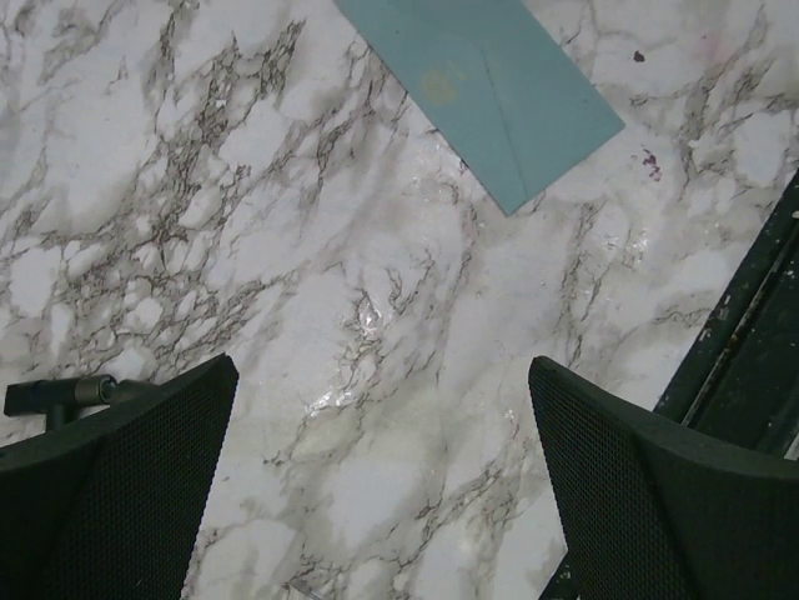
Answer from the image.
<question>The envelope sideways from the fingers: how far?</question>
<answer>86 mm to the right</answer>
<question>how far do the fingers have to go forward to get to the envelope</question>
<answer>271 mm</answer>
